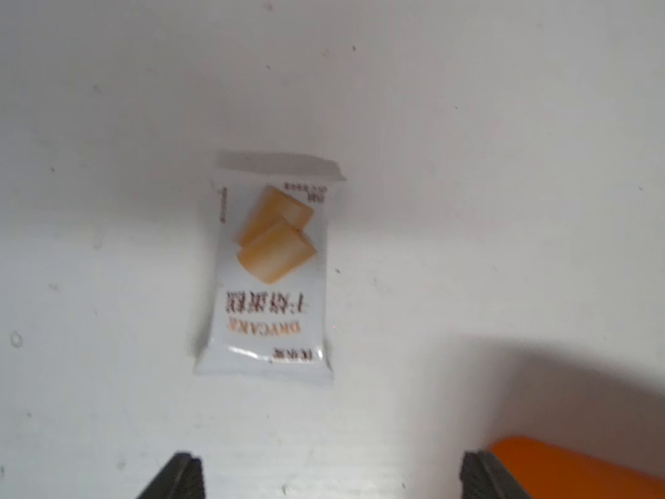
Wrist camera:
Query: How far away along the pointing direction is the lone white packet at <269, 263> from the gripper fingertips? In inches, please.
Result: 3.0 inches
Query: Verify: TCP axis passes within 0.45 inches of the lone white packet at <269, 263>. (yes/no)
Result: no
